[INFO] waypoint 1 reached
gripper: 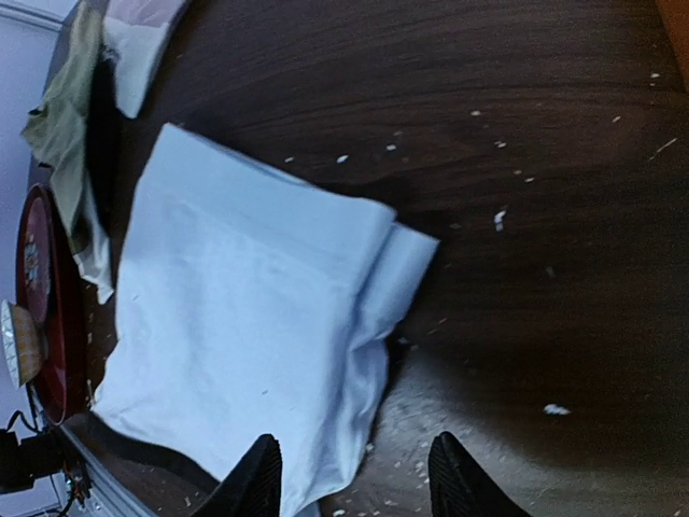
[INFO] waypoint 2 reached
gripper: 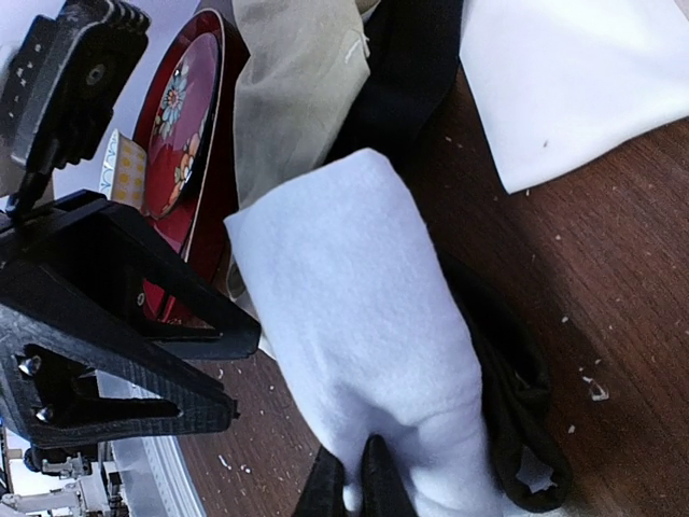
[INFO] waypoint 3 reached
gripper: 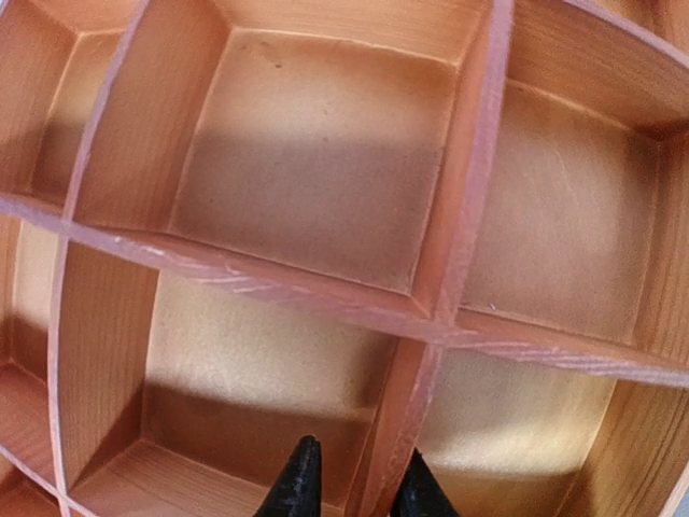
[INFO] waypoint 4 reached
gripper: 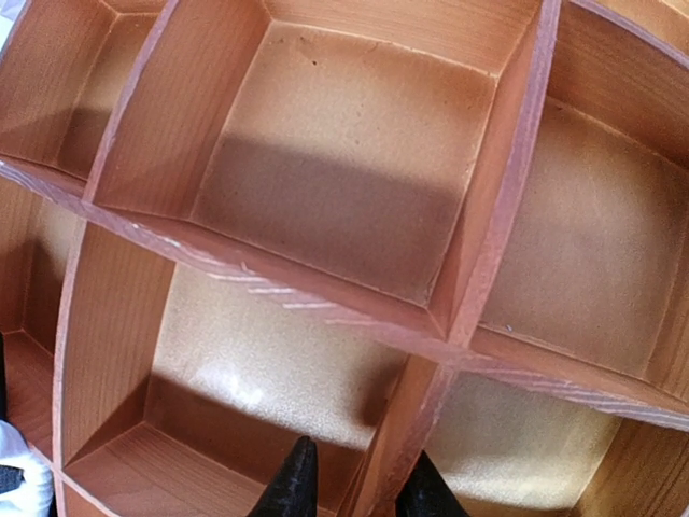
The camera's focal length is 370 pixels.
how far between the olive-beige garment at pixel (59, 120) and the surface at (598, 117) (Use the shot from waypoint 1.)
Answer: 38.7 cm
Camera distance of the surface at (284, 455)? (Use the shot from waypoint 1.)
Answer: 14.4 cm
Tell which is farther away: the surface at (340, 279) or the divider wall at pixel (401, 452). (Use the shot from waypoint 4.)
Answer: the surface at (340, 279)
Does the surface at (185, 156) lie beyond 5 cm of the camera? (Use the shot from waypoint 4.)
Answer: yes
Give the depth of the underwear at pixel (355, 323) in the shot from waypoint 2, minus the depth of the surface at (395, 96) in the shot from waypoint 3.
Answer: -2.1 cm
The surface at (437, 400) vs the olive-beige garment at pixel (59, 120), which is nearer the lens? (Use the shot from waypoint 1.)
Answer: the surface at (437, 400)
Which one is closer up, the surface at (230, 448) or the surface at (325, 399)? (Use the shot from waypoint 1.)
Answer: the surface at (325, 399)
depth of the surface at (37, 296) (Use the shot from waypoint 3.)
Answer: 12.2 cm
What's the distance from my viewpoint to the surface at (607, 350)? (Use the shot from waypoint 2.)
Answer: 7.9 cm
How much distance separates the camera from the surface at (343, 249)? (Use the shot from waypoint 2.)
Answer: 9.0 cm
